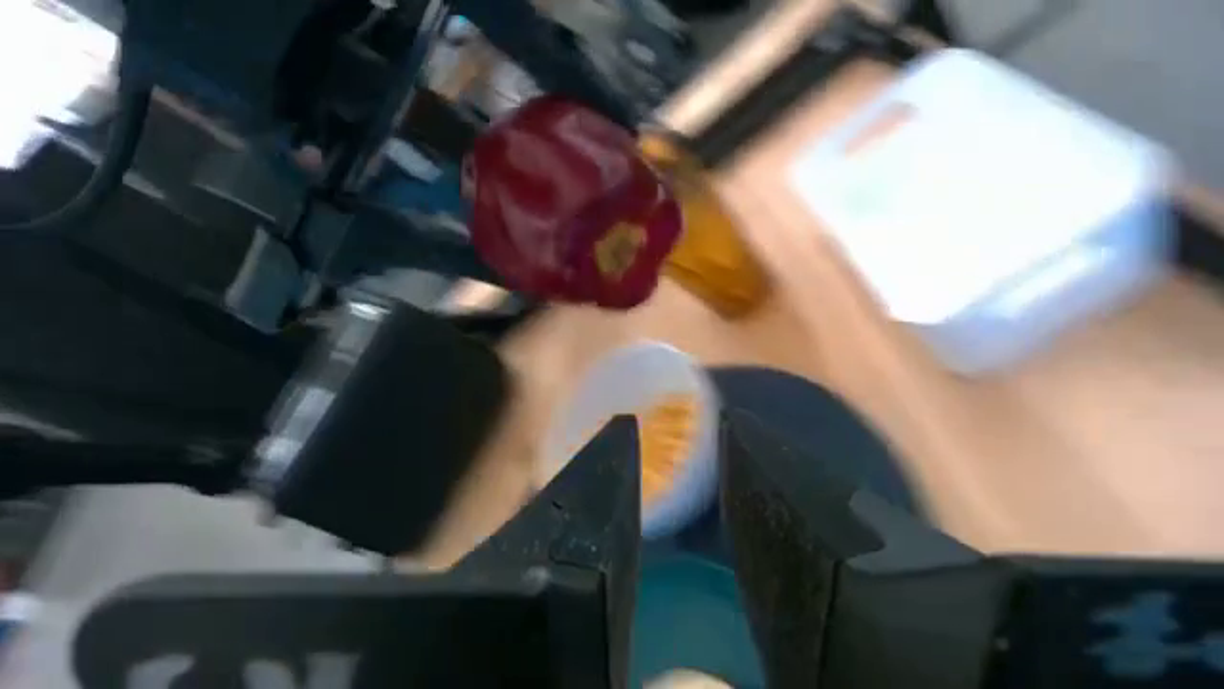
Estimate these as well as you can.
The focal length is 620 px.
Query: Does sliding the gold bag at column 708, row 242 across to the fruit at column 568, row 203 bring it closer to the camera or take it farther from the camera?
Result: Closer.
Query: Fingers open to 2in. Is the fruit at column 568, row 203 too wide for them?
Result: Yep.
